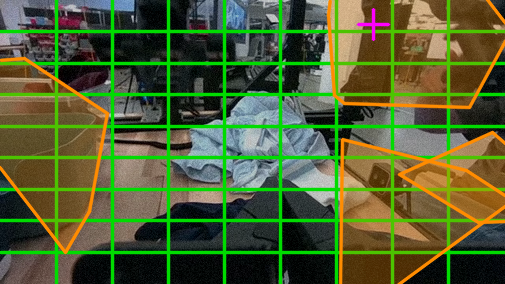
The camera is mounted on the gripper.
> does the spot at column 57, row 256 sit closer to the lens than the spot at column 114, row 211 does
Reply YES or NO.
YES
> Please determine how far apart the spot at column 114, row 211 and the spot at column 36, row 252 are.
I get 111 mm.
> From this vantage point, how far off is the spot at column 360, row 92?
Somewhere near 944 mm.
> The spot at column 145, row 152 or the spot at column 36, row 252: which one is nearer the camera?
The spot at column 36, row 252 is closest.
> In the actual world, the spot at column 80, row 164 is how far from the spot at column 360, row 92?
Close to 895 mm.
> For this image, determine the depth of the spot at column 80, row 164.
It's 373 mm away.
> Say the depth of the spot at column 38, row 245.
Maybe 337 mm.
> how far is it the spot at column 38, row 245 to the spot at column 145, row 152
roughly 335 mm
